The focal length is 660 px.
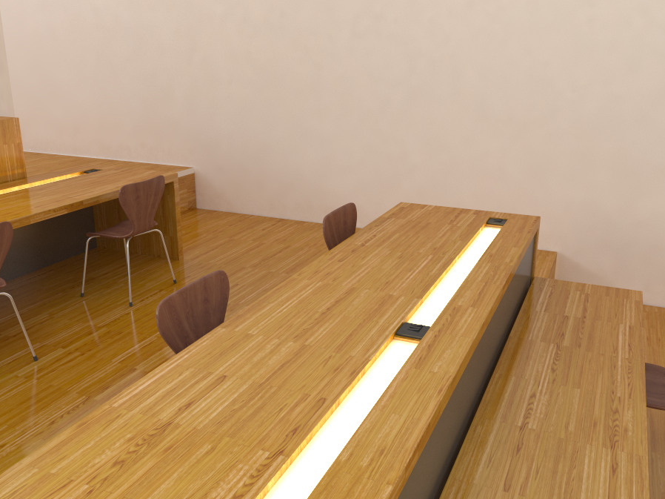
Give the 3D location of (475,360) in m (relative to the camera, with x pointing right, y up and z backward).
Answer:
(0.46, -0.36, -2.12)

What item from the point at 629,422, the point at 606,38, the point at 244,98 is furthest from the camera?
the point at 244,98

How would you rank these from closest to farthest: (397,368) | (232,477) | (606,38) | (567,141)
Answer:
(232,477)
(397,368)
(606,38)
(567,141)

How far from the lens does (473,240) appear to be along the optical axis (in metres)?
3.02

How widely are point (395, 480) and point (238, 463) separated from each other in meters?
0.33

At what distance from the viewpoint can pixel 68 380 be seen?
2972 millimetres

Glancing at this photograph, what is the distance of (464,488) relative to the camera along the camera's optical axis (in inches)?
70.8

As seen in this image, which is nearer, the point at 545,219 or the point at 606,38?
the point at 606,38

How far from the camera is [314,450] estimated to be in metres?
1.48

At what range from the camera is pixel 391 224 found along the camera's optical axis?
3.21 meters

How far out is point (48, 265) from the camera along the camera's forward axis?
4.46 meters

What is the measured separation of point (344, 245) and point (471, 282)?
0.65m

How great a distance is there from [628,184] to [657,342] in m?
1.10

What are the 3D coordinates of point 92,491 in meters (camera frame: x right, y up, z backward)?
(-0.47, -0.48, -1.32)

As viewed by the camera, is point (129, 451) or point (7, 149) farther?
point (7, 149)

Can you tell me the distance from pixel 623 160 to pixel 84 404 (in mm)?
3658

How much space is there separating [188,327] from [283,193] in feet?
11.5

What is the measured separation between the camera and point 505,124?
468 centimetres

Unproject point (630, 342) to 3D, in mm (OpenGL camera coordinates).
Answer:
(1222, -380, -2666)

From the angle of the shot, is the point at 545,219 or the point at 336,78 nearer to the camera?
the point at 545,219

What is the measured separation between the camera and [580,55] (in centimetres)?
435

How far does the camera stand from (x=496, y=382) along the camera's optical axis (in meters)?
2.36

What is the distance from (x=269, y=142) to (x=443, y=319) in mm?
3677
